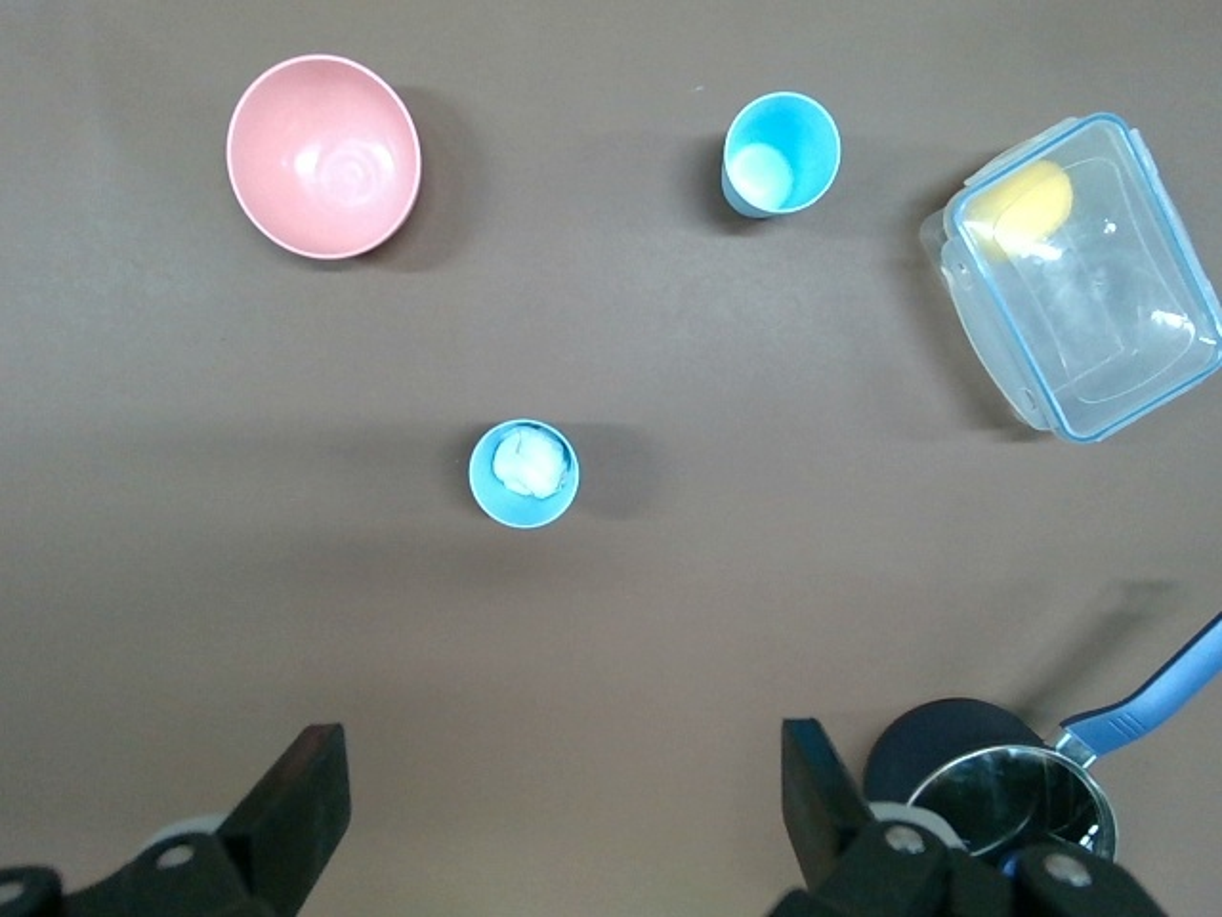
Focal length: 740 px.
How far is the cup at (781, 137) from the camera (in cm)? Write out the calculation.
Physical size ≈ 8.3 cm
Edges: (781, 92), (781, 214)
Size in pixels = 214 - 92 = 122 px
Depth = focal length · physical size / size in pixels = 740 · 8.3 / 122 = 50.3 cm
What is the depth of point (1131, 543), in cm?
61.1
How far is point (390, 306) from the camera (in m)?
0.579
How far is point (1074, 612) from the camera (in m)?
0.620
